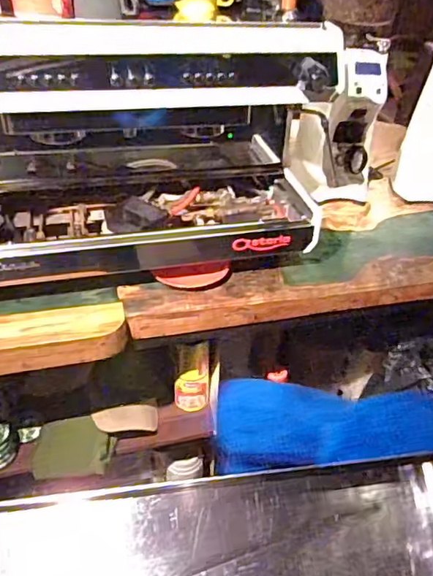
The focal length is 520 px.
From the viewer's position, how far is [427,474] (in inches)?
14.58

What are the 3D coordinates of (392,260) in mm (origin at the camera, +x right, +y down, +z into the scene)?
(376, -57, 1098)

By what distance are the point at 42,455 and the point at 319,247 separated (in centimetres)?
76.4

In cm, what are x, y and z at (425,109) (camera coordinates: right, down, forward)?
(51.9, -44.2, 128.5)

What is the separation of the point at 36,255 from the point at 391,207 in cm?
85.4

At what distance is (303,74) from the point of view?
84.1 cm

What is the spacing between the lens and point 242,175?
125.7cm

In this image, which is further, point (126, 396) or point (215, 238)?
point (126, 396)

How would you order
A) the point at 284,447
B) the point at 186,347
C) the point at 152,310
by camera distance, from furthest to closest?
1. the point at 186,347
2. the point at 152,310
3. the point at 284,447

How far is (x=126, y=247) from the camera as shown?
1042 millimetres

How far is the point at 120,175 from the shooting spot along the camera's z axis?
1.227m

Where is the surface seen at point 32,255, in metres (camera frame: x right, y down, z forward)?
(-0.338, -0.059, 0.988)

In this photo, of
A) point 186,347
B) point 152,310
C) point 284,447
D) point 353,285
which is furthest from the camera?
point 186,347

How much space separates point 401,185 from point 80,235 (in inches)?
32.92

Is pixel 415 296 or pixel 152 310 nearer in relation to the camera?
pixel 152 310

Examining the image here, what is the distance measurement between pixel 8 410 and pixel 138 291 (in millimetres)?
421

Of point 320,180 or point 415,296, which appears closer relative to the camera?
point 415,296

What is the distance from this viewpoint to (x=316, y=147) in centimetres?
126.1

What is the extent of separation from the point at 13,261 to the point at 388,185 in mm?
955

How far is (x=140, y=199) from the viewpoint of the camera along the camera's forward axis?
3.556 ft

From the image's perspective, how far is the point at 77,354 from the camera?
925 millimetres

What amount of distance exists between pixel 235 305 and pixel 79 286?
1.007 ft

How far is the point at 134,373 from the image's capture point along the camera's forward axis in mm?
1225
